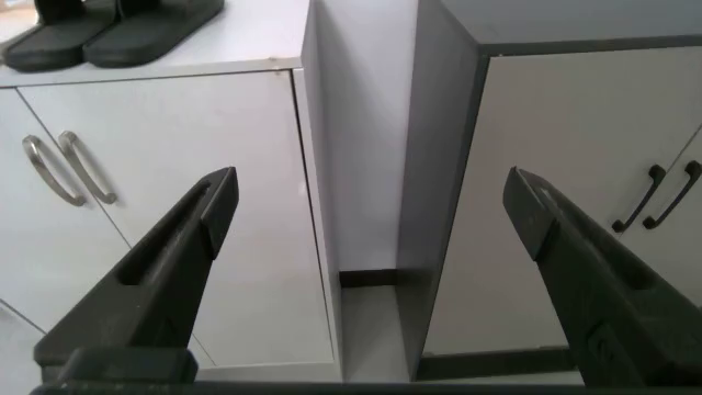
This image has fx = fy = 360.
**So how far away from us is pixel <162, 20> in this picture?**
46.5 cm

